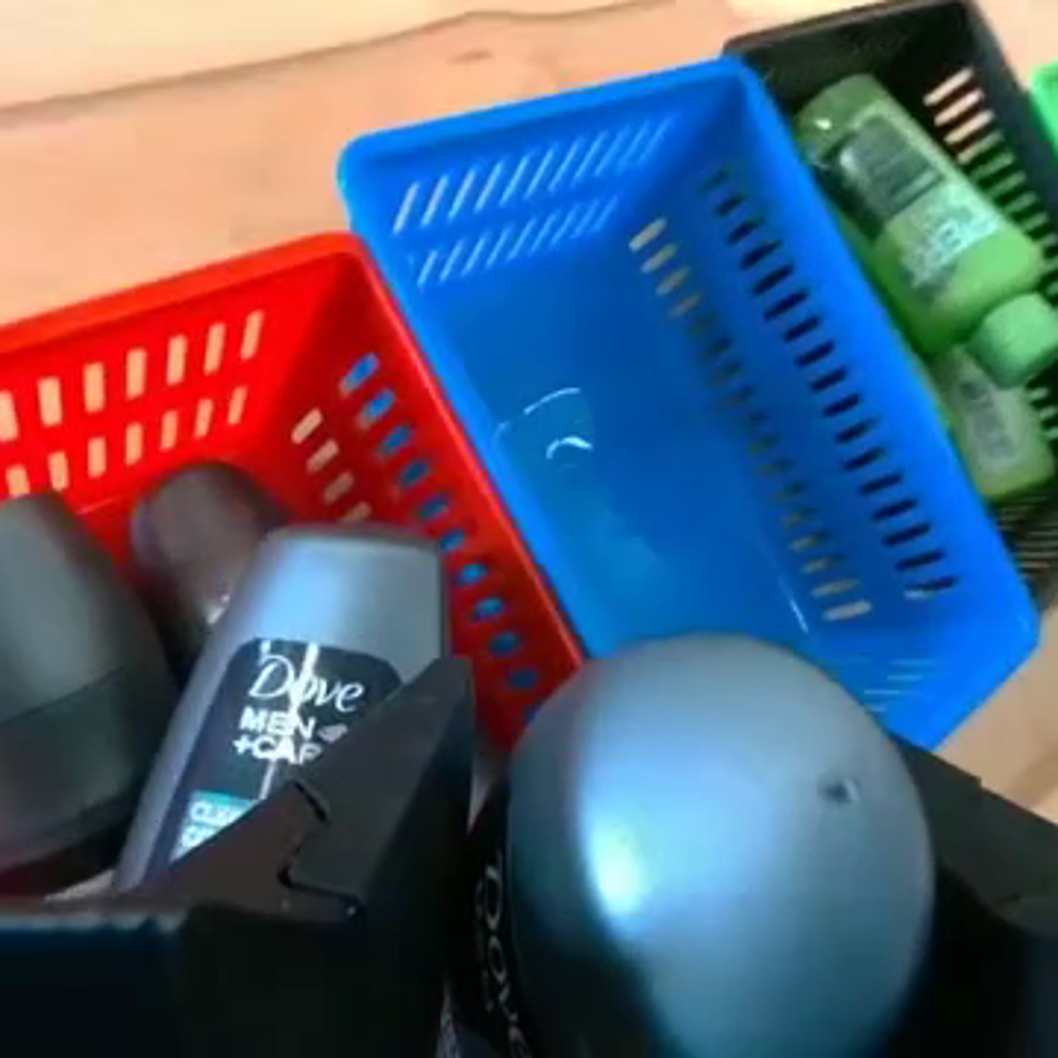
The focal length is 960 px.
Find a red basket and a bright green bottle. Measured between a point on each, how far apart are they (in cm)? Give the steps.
Red basket: at (248, 362), depth ~ 18.1 cm
Bright green bottle: at (953, 260), depth ~ 25.8 cm
Offset in the image plane ~ 17.5 cm
Depth offset = 25.8 - 18.1 = 7.7 cm
Straight-line distance = sqrt(offset in the image plane**2 + depth offset**2) = sqrt(17.5**2 + 7.7**2) = 19.1 cm
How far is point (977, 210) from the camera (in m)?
0.259
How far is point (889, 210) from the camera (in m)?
0.266
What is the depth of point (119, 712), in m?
0.152
